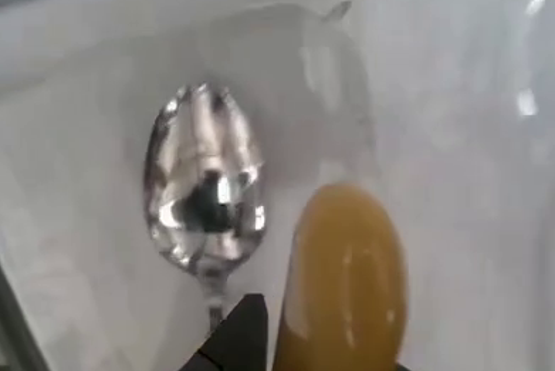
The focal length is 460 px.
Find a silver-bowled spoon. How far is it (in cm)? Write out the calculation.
Pixel: (203, 157)
Edges: (146, 211), (263, 203)
Size in pixels = sqrt((263 - 146)^2 + (211 - 203)^2) = 117 px
Actual size: about 4.0 cm
Depth = focal length * actual size / size in pixels = 460 * 4.0 / 117 = 15.7 cm
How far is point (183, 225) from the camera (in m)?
0.155
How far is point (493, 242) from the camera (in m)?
0.174
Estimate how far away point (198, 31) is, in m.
0.150
